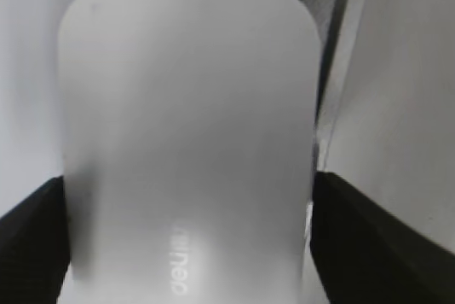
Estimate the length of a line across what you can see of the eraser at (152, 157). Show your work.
Physical span: about 6.1 cm
Endpoints: (64, 157), (312, 157)
Span in the image = 312 - 64 = 248 px
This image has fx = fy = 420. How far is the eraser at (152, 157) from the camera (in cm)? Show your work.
Distance from the camera = focal length * physical span / span in the image = 420 * 6.1 / 248 = 10.3 cm
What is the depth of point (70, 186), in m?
0.107
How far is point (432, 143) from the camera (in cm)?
14.1
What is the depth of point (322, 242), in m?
0.111
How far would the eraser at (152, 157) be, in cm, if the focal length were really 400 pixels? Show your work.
Distance from the camera = focal length * physical span / span in the image = 400 * 6.1 / 248 = 9.8 cm
